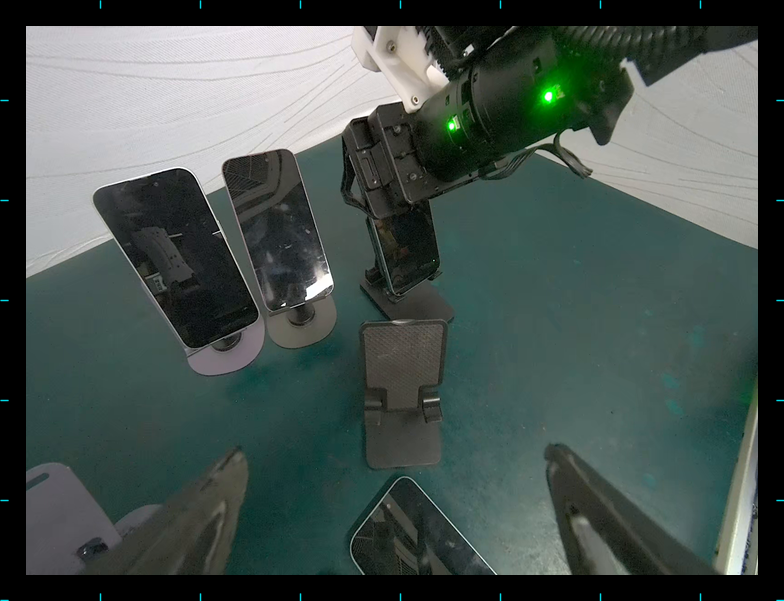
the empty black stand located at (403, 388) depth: 10.4 inches
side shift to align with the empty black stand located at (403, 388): Right by 0.4 inches
